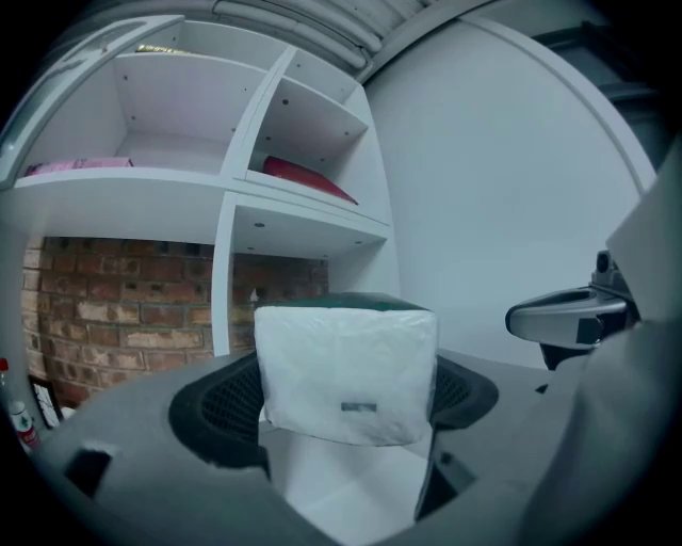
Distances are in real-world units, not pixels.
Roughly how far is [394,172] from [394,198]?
0.143 m

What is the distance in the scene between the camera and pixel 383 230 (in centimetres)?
29.9

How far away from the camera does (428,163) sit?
1.790ft

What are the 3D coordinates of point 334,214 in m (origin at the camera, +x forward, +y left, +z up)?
(0.232, 0.011, 0.086)

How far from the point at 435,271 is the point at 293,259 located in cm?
50.5

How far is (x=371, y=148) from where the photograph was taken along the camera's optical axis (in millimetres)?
346

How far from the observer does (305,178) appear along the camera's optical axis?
12.66 inches

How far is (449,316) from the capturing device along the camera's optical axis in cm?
49.3

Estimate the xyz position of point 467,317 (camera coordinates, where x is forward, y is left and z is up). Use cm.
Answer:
(44.2, -41.7, -14.9)

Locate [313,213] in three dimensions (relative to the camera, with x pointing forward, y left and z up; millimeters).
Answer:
(211, 38, 80)

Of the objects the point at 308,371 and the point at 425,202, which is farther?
the point at 425,202

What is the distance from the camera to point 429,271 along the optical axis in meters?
0.559

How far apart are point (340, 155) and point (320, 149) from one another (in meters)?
0.066

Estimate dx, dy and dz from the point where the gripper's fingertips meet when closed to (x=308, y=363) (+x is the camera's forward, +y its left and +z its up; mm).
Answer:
(-44, 23, 12)

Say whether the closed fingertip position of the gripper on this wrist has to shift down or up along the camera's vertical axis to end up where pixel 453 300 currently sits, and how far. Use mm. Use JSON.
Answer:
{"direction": "down", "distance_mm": 43}

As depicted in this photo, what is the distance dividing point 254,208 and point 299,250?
18.7cm

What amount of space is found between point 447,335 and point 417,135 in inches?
34.17

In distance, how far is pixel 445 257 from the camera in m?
0.513

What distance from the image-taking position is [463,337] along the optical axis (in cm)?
44.5

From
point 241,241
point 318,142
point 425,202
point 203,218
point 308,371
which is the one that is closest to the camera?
point 308,371

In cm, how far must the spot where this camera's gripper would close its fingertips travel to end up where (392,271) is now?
22.2

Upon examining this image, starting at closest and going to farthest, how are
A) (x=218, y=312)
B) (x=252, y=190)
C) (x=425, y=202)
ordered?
(x=218, y=312) < (x=252, y=190) < (x=425, y=202)

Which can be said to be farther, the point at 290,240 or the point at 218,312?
the point at 290,240

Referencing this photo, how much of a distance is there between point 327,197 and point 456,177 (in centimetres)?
55.5

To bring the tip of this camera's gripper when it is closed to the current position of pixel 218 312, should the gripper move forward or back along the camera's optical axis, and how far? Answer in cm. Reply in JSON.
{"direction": "forward", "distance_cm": 2.1}

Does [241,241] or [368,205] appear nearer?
[241,241]

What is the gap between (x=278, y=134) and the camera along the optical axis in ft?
1.155
